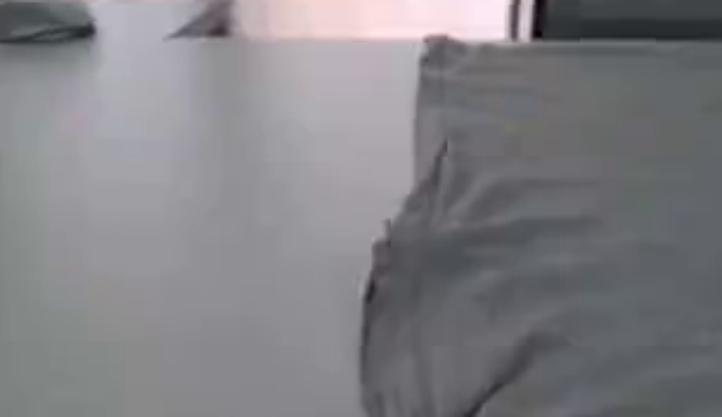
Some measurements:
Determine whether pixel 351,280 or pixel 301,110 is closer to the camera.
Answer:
Pixel 351,280 is closest.
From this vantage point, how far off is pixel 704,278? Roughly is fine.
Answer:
31 cm from the camera.
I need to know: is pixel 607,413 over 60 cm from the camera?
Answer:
No.
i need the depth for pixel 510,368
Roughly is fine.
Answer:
Depth: 26 cm.
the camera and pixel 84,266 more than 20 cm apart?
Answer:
Yes.
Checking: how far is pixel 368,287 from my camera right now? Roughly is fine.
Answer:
Approximately 31 cm.
